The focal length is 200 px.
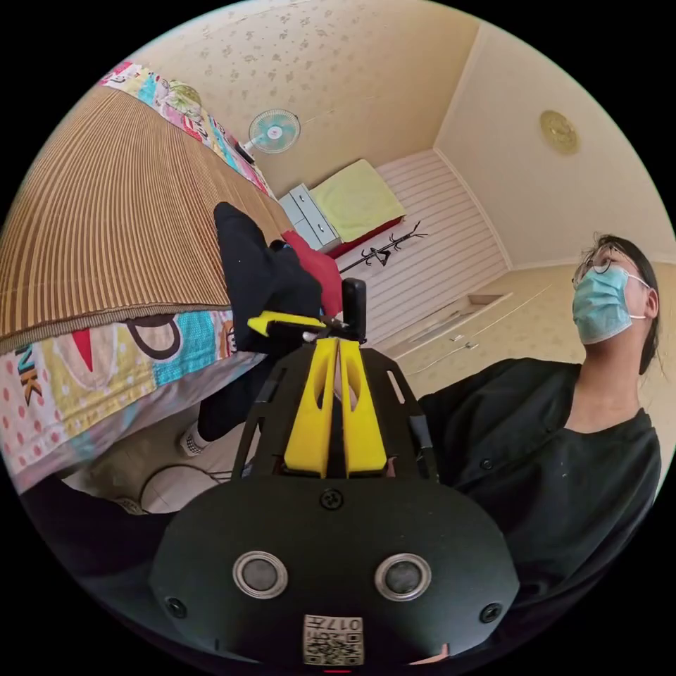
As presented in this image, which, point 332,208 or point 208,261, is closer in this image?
point 208,261

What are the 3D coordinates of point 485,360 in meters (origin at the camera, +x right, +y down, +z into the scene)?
(0.892, 0.092, 1.031)

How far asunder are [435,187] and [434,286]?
5.208 ft

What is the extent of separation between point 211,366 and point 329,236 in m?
2.306

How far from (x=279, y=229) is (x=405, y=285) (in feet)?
7.081

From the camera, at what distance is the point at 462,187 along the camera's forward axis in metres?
2.153

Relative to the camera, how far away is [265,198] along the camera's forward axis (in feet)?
3.183

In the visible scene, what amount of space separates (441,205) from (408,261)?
1075mm

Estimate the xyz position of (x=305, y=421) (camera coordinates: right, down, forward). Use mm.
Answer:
(-14, 30, 74)

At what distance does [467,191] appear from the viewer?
7.070 ft

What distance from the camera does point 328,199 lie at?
2.191 m

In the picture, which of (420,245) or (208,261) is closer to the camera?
(208,261)

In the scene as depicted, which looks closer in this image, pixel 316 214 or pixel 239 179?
pixel 239 179

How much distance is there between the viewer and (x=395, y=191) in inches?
91.88

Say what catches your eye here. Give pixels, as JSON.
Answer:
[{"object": "wall fan", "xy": [274, 131]}, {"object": "bed", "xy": [105, 232]}]

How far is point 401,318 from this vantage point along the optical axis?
2.786 meters

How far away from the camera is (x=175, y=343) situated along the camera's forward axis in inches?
7.61

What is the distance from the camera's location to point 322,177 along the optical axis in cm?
209.7
